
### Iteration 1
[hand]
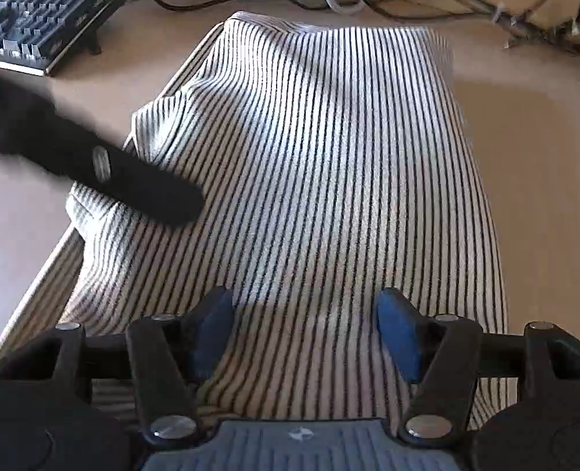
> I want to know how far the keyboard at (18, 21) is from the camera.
around 33.5 cm
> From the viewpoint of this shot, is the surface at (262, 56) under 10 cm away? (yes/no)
no

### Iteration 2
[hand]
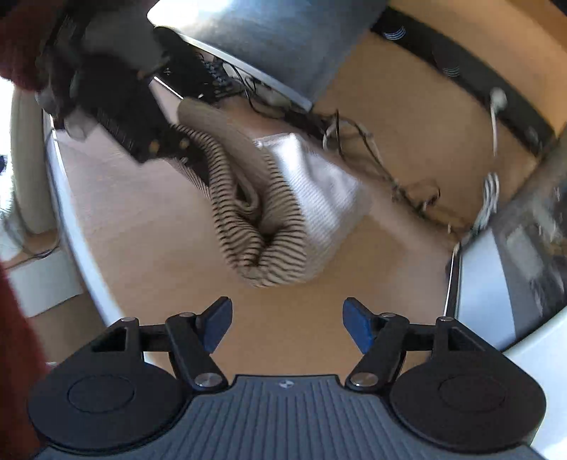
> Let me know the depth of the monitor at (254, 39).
around 36.9 cm
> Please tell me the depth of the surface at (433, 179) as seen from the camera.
around 46.9 cm
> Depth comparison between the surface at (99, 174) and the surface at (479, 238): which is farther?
the surface at (479, 238)
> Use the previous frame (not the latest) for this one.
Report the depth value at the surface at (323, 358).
around 13.4 cm
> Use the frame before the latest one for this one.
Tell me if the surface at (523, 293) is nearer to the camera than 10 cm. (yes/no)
no
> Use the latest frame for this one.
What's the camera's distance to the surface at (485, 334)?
around 18.0 cm
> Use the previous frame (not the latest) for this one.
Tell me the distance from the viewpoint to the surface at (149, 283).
around 14.2 cm
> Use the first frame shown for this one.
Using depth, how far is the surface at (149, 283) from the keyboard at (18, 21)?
around 37.6 cm
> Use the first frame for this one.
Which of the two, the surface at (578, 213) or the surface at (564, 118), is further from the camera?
the surface at (564, 118)
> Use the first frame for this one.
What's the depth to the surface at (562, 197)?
around 23.3 cm
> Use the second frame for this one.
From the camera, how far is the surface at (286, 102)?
around 51.9 cm
